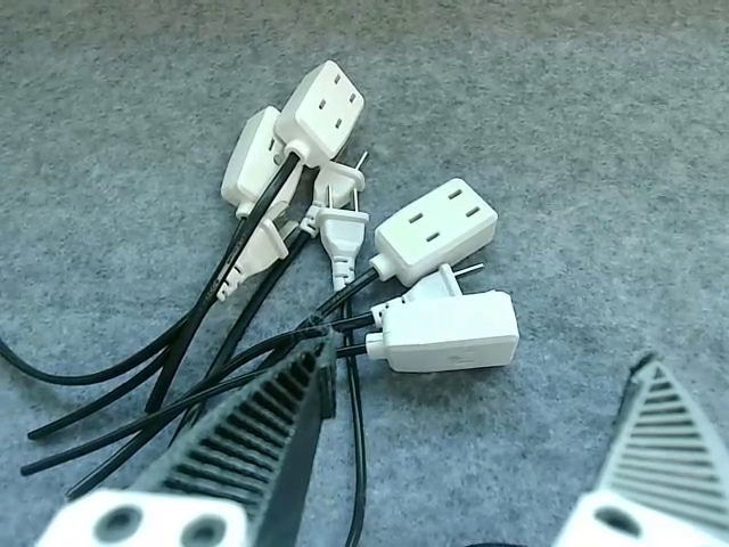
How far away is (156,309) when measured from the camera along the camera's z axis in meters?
0.260

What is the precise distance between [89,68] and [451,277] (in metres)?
0.288

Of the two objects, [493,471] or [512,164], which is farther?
[512,164]

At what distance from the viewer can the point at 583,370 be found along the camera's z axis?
22.4 cm

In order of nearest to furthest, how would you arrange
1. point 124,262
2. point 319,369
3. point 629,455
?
point 629,455 < point 319,369 < point 124,262

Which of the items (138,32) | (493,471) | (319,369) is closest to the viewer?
(319,369)

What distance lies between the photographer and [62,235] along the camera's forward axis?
0.951 ft

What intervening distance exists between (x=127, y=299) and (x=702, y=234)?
293 mm

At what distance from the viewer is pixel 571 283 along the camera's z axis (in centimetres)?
25.0

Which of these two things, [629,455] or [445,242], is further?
[445,242]

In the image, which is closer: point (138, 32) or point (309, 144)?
point (309, 144)

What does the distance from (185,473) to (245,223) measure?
0.164 metres

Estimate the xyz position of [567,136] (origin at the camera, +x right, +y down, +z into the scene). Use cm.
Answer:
(11.3, -7.8, 29.0)

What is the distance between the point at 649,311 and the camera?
23.8 centimetres

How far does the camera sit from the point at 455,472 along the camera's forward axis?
0.205 meters

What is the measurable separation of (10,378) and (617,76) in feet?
1.187

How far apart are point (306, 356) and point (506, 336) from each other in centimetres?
9.9

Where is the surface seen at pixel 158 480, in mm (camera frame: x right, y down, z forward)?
(-34, 33, 83)

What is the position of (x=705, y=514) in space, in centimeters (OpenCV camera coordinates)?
(4.9, 3.5, 7.4)

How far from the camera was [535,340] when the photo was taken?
23.5 centimetres

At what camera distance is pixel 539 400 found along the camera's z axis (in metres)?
0.219

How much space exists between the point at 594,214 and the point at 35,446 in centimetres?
28.7

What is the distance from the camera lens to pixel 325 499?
0.204 meters
